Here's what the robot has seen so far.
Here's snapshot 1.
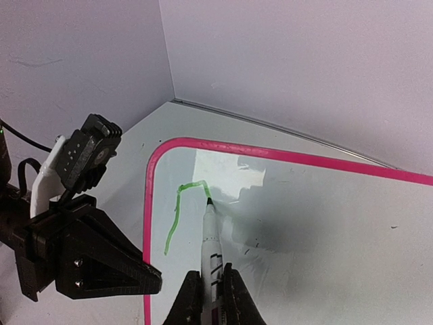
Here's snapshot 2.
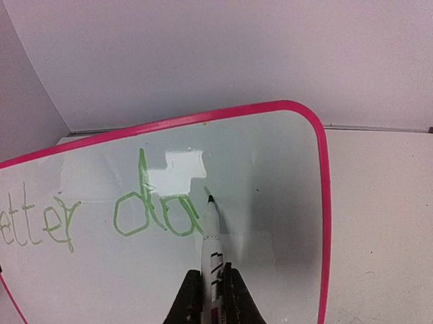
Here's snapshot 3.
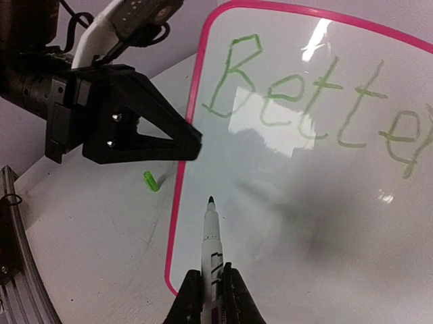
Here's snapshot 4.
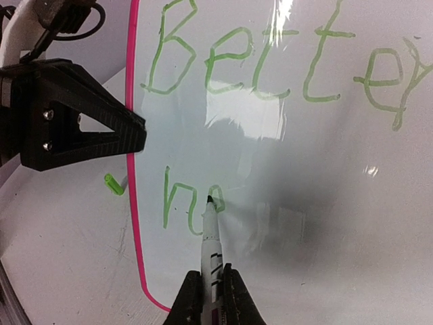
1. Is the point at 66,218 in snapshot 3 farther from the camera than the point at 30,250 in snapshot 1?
Yes
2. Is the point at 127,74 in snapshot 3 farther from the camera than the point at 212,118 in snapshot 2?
Yes
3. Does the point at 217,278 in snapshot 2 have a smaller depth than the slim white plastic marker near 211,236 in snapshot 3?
Yes
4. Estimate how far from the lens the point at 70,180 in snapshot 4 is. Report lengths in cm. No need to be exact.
36
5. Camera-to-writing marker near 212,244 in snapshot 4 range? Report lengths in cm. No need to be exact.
10
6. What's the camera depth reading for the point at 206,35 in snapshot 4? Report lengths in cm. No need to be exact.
11
